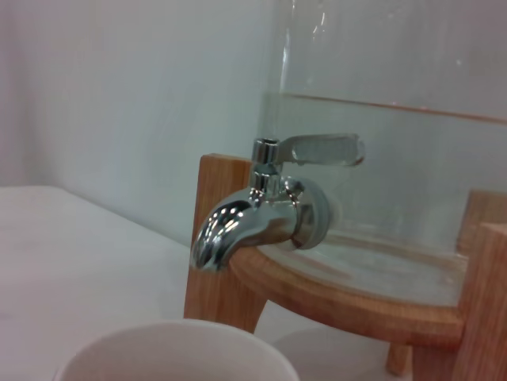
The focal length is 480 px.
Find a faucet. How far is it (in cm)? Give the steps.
Position in the image: (279, 209)
Endpoints: (249, 184), (326, 233)
Size in pixels = sqrt((326 - 249)^2 + (233 - 184)^2) = 91 px
Real size ≈ 4.0 cm
Distance = focal length * real size / size in pixels = 480 * 4.0 / 91 = 21.1 cm
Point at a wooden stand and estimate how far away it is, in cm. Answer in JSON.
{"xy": [458, 341], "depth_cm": 19.8}
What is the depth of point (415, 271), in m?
0.216
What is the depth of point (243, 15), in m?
0.476
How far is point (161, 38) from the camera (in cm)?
56.3
